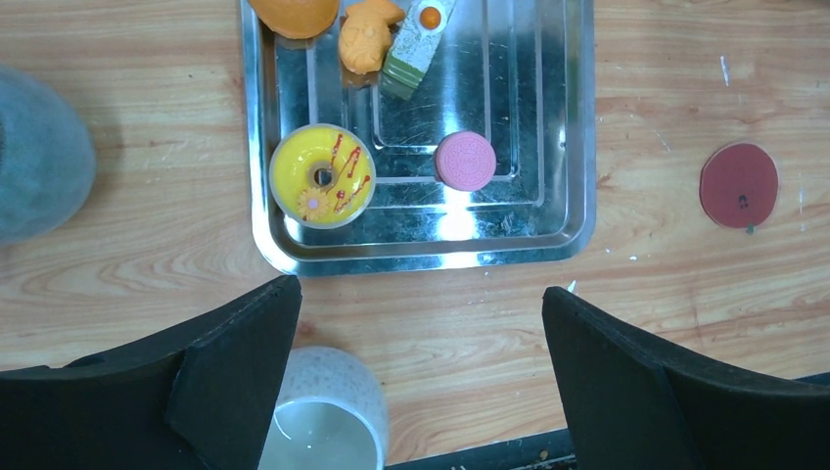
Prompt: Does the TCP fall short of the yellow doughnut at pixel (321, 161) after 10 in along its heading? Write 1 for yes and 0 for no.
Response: 0

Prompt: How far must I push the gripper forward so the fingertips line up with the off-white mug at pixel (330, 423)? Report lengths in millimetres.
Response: Roughly 8 mm ahead of the tips.

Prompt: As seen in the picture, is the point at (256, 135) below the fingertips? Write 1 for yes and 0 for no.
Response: 0.

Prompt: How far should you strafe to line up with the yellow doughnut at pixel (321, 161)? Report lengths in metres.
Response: 0.067 m to the left or so.

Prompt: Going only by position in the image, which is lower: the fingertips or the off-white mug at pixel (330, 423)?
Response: The off-white mug at pixel (330, 423) is lower in the image.

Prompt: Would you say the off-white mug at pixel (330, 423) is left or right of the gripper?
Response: For the off-white mug at pixel (330, 423), it's left.

